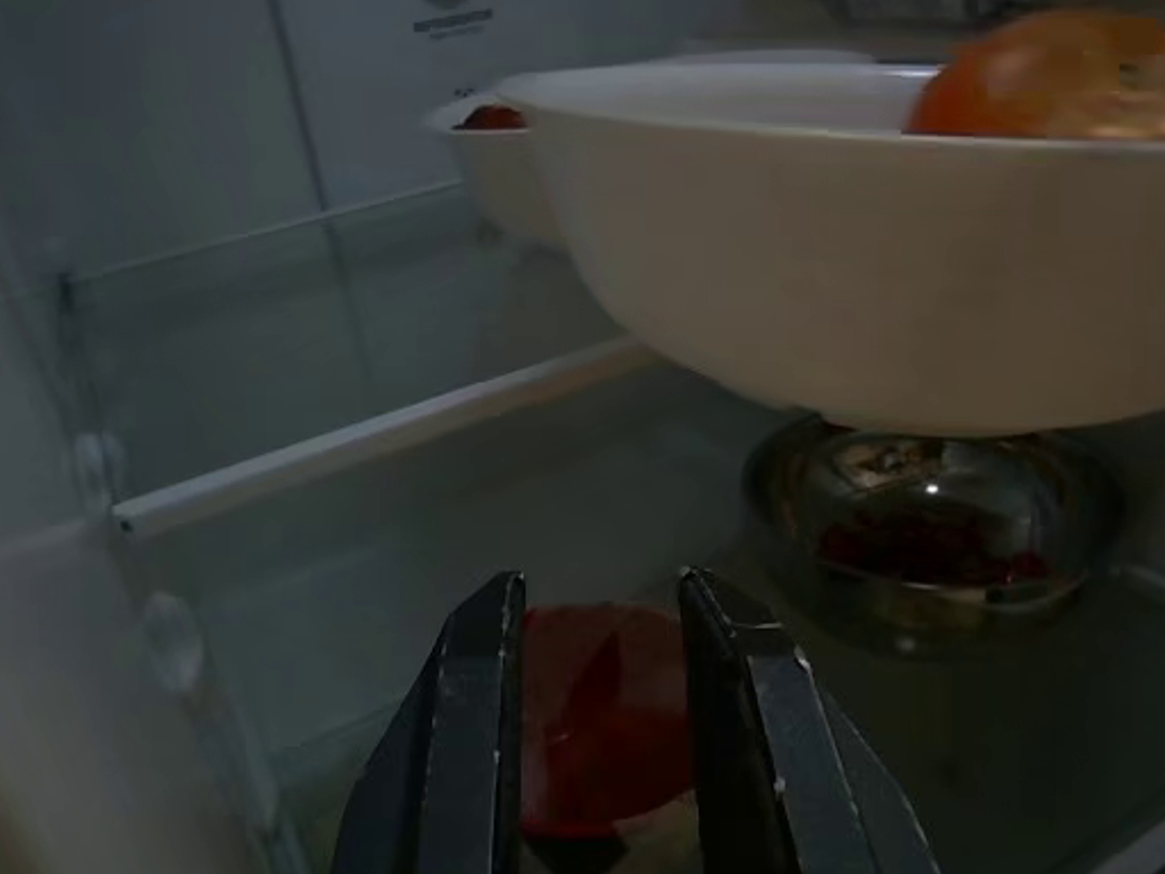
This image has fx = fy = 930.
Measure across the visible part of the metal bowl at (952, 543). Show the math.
True span ≈ 15.5 cm
Opposite edges: (754, 529), (1108, 555)
Apparent span = sqrt((1108 - 754)^2 + (555 - 529)^2) = 355 px
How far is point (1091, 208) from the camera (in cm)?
13.2
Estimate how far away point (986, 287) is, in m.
0.145
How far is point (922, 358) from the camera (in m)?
0.159
